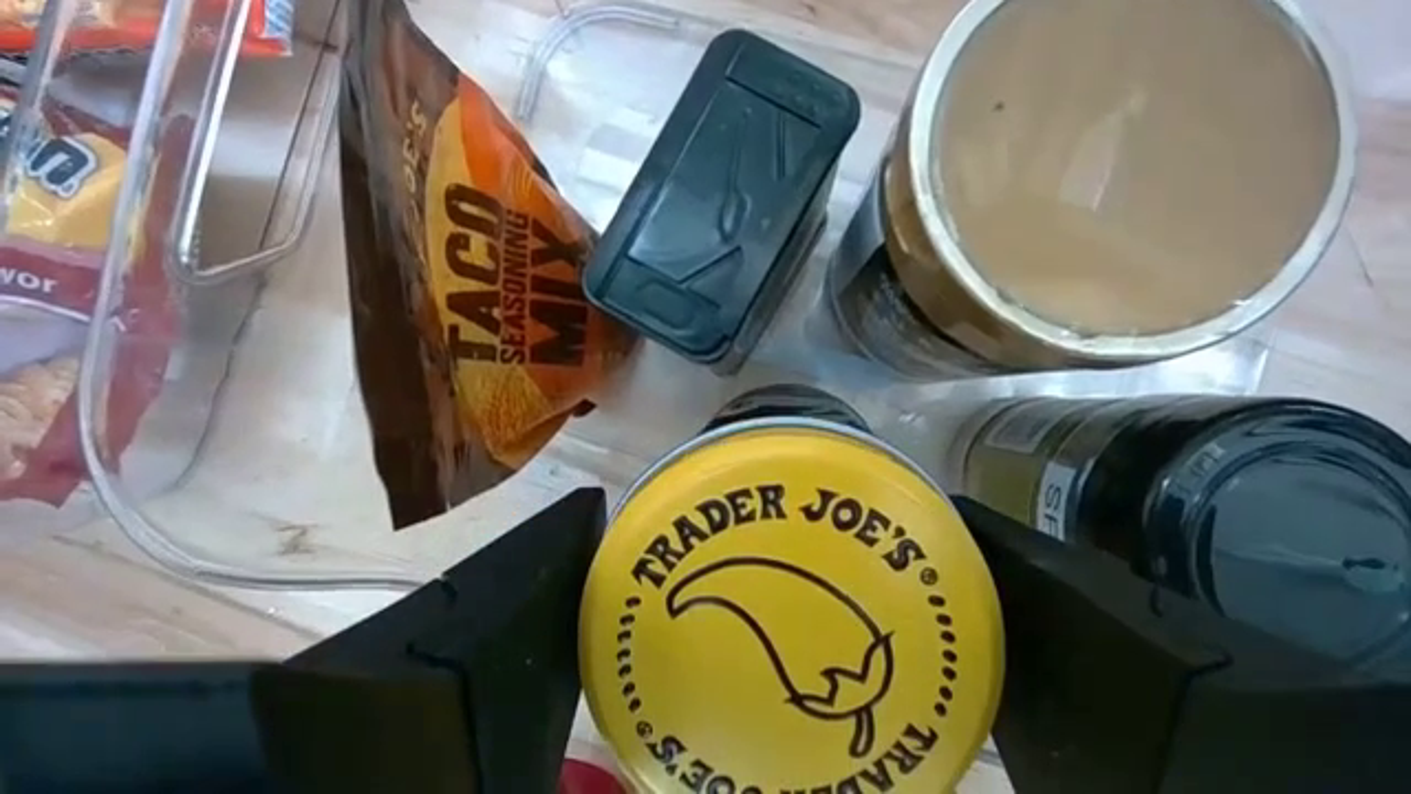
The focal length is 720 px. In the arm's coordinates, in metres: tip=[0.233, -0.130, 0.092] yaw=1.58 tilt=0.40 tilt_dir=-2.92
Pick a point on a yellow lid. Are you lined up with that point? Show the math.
Yellow lid: at (790, 631)
Going straight down, the gripper lands at: (775, 523)
Error right in the image ≈ 0.001 m
Error up in the image ≈ -0.007 m
Image right, in the arm's axes = (cos(yaw), sin(yaw)) = (cos(1.58), sin(1.58)) = (-0.009, 1.000)
Image up, in the arm's axes = (-sin(yaw), cos(yaw)) = (-1.000, -0.009)
Move = error right * image right + error up * image up = 0.001 * (-0.009, 1.000) + (-0.007) * (-1.000, -0.009) = (0.007, 0.001) m
New position = tip + move = (0.233, -0.130) + (0.007, 0.001) = (0.240, -0.129) m
Distance to move = sqrt(0.007^2 + 0.001^2) = 0.007 m
Lined up (within 0.02 m)? 0.007 < 0.02, so yes
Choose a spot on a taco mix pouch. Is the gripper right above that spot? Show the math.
Taco mix pouch: at (488, 342)
Going straight down, the gripper lands at: (775, 523)
Error right in the image ≈ -0.057 m
Error up in the image ≈ 0.032 m
Image right, in the arm's axes = (cos(yaw), sin(yaw)) = (cos(1.58), sin(1.58)) = (-0.009, 1.000)
Image up, in the arm's axes = (-sin(yaw), cos(yaw)) = (-1.000, -0.009)
Move = error right * image right + error up * image up = -0.057 * (-0.009, 1.000) + 0.032 * (-1.000, -0.009) = (-0.031, -0.057) m
New position = tip + move = (0.233, -0.130) + (-0.031, -0.057) = (0.202, -0.187) m
Distance to move = sqrt((-0.031)^2 + (-0.057)^2) = 0.065 m
Lined up (within 0.02 m)? 0.065 >= 0.02, so no
